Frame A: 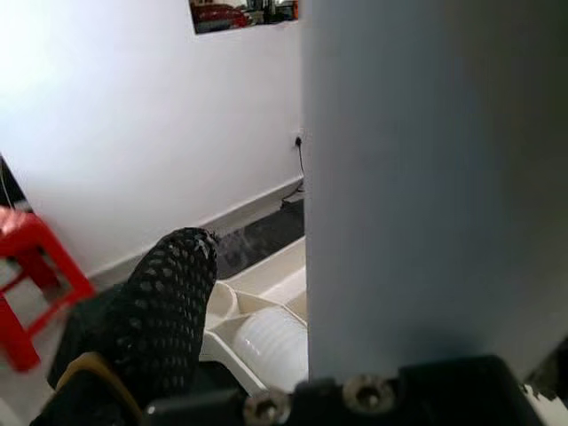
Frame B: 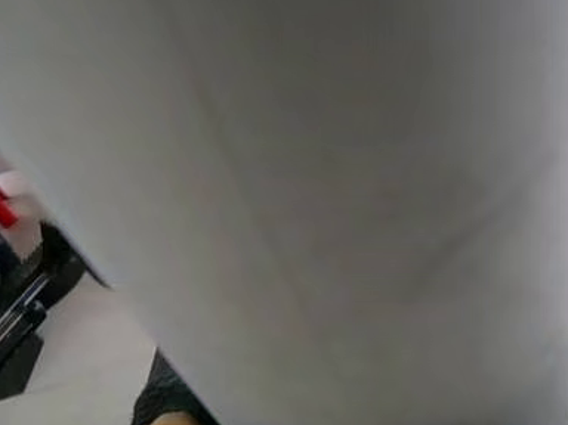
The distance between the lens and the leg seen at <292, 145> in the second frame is 4.4 cm.
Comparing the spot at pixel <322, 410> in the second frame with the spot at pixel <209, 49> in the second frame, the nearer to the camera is the spot at pixel <209, 49> in the second frame.
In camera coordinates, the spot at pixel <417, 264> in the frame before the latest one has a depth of 6.1 cm.
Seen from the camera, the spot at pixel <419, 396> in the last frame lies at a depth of 6.1 cm.
